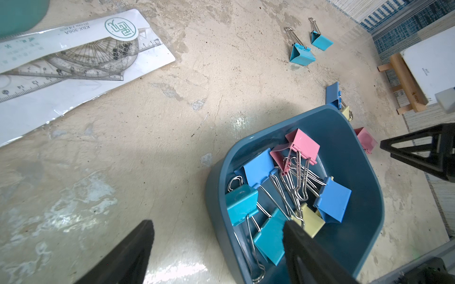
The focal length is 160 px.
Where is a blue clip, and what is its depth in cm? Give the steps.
Position in the image: (330, 203)
Edges: (324, 220), (340, 184)
Size in the image = sqrt((340 - 324)^2 + (220 - 184)^2) = 39 px
Real size ≈ 5.1 cm
Depth = focal length * real size / size in the image = 160 * 5.1 / 39 = 20.9 cm
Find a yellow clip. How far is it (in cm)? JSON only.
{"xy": [315, 222], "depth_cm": 21.2}
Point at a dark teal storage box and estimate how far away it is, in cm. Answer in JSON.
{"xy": [348, 239], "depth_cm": 19.7}
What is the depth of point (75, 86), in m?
0.148
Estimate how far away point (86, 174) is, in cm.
13.7
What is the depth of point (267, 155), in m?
0.215
